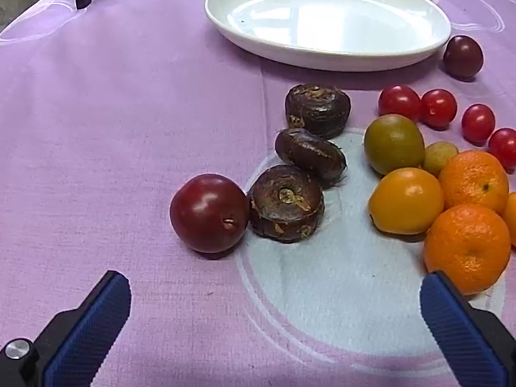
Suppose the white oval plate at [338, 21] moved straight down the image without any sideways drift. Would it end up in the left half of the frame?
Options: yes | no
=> no
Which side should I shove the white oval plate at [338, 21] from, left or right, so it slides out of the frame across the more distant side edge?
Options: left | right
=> right
